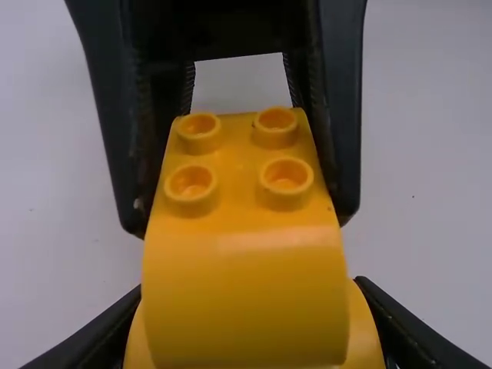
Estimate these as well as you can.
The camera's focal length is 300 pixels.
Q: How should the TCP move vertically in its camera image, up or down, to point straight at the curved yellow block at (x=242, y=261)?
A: Up.
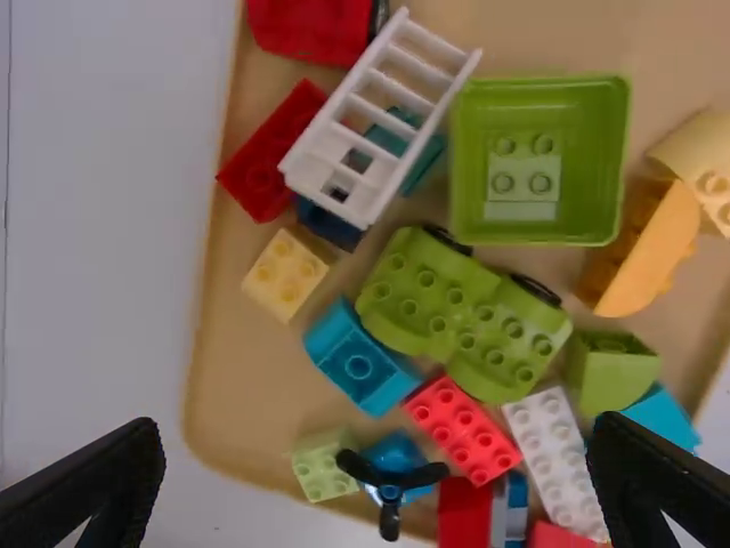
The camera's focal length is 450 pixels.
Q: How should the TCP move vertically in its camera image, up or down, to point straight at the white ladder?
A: Up.
